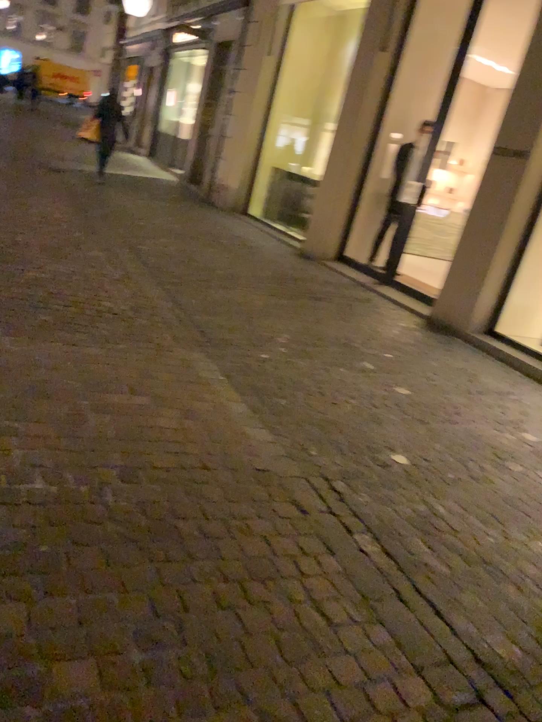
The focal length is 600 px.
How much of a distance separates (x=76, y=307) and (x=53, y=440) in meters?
1.72

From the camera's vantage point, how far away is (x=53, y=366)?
2.94 metres

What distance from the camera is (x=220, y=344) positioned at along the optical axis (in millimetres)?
4031

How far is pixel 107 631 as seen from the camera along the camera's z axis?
1.56 metres

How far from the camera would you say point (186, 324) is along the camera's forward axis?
4.24 meters

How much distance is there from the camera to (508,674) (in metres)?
1.84

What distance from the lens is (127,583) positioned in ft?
5.70

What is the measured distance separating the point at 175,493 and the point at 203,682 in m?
0.82

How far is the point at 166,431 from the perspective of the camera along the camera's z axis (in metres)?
2.67

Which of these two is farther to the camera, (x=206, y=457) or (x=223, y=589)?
(x=206, y=457)

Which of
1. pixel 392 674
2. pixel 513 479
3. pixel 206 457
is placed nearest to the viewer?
pixel 392 674

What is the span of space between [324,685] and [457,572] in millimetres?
878

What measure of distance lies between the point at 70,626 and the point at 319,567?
875mm

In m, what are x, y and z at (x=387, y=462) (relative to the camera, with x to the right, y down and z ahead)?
(0.59, 0.55, 3.00)

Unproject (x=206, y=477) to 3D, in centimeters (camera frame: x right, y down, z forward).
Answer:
(-26, 50, 242)

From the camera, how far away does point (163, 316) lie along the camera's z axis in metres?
4.27

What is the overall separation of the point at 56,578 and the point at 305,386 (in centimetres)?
220

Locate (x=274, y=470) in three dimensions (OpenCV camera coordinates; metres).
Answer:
(0.02, 0.52, 2.64)

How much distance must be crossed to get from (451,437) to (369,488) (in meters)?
0.98

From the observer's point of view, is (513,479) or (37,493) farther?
(513,479)

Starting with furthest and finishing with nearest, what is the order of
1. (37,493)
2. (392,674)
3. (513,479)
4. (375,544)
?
1. (513,479)
2. (375,544)
3. (37,493)
4. (392,674)

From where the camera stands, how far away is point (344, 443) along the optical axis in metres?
3.10
